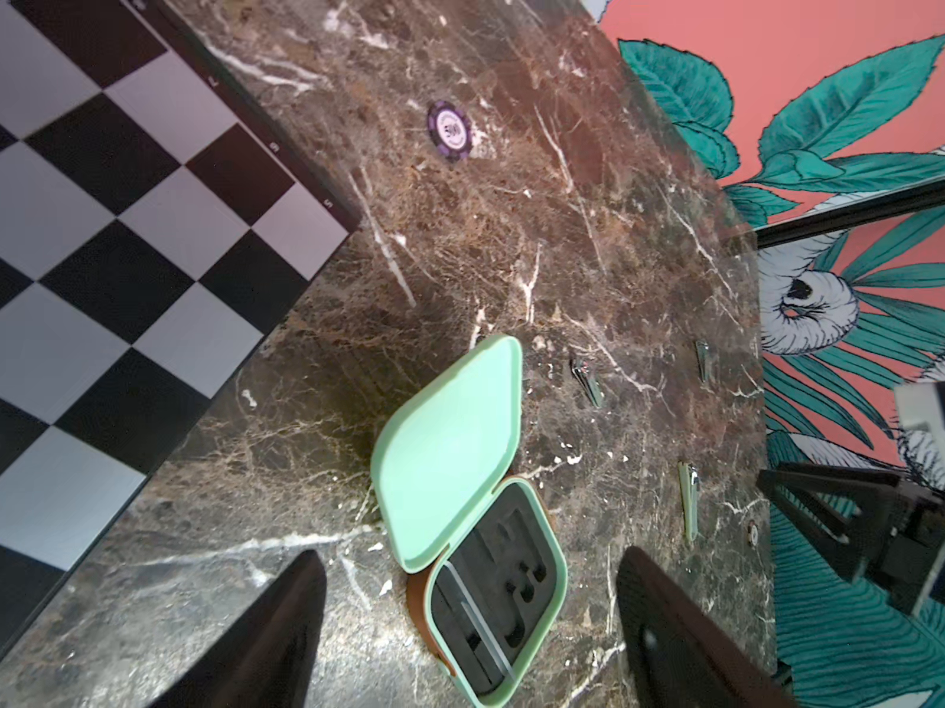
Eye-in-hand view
To come at the marble from its side facing the gripper, should you approach it from its left or right, in the camera's view?
Left

If a horizontal line swept down the image from its top edge, which would it touch first, the marble or the dark insert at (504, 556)?
The marble

Sorting items by how far they are from the camera, farthest first, does the lid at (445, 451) come after the marble?
Yes

